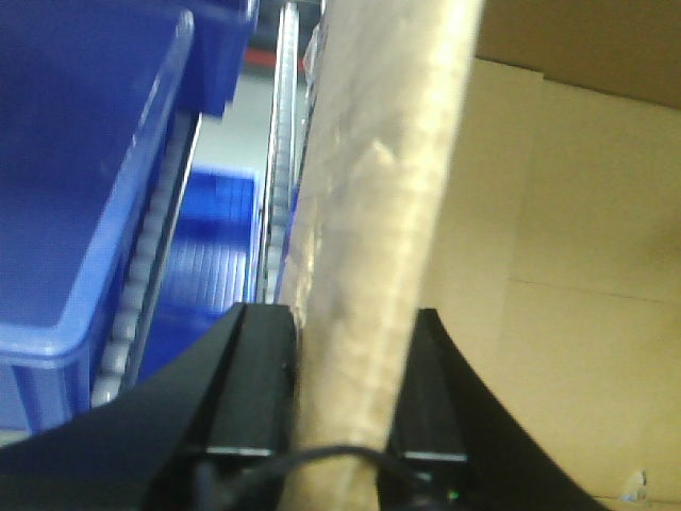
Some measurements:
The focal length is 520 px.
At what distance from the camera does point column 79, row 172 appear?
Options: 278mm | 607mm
607mm
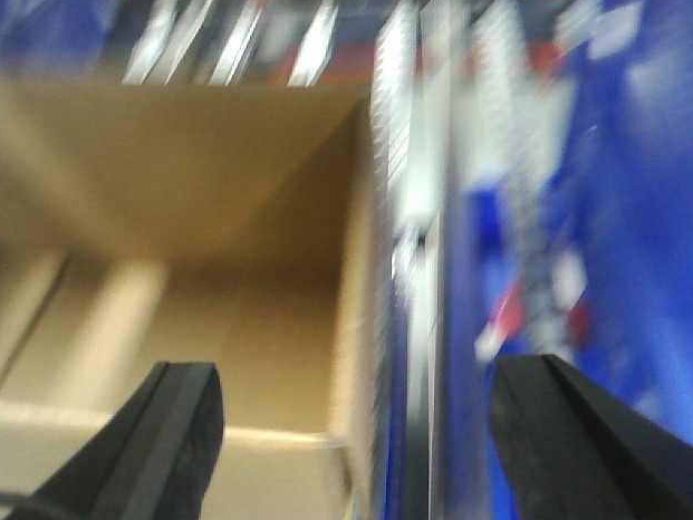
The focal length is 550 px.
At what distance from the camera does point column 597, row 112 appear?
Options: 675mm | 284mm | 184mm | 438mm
438mm
